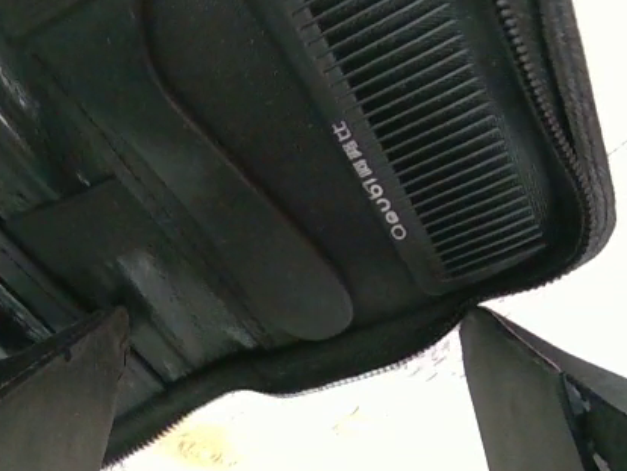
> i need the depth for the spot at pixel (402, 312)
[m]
0.138 meters
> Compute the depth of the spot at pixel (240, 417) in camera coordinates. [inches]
7.3 inches
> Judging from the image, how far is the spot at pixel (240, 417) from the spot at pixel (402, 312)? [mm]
75 millimeters
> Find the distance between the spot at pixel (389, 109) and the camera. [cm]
10.7 centimeters
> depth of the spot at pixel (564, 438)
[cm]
9.2 centimeters
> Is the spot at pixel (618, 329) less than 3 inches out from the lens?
No
